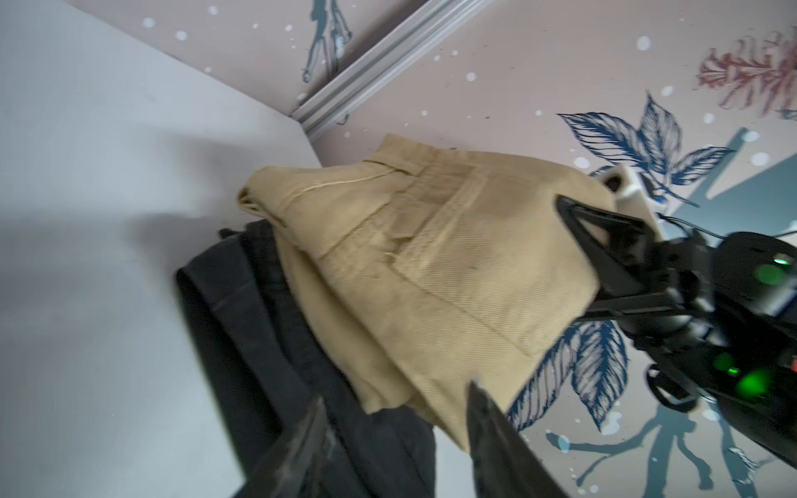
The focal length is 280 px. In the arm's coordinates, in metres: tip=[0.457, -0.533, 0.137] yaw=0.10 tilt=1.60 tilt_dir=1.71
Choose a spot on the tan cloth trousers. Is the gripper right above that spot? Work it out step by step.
Tan cloth trousers: at (441, 274)
Spot straight below the gripper: below the picture
Offset right in the picture ≈ 0.016 m
Offset up in the picture ≈ 0.084 m
Picture right, in the arm's axes = (cos(yaw), sin(yaw)) = (cos(0.10), sin(0.10)) = (0.995, 0.100)
Picture up, in the arm's axes = (-sin(yaw), cos(yaw)) = (-0.100, 0.995)
Move = offset right * picture right + offset up * picture up = 0.016 * (0.995, 0.100) + 0.084 * (-0.100, 0.995) = (0.008, 0.085) m
New position = tip + move = (0.457, -0.533) + (0.008, 0.085) = (0.465, -0.448) m
Distance to move = sqrt(0.008^2 + 0.085^2) = 0.085 m
Lined up (within 0.02 m)? 0.085 >= 0.02, so no
